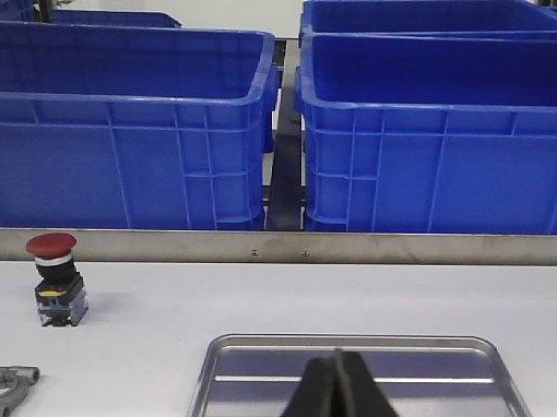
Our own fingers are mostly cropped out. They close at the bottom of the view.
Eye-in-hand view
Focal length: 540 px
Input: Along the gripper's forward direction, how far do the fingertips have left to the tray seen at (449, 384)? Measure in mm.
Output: I'd say 255 millimetres.
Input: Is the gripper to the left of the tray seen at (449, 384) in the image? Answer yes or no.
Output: Yes
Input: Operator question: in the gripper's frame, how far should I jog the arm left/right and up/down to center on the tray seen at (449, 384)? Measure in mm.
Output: It's 90 millimetres right and 172 millimetres down.
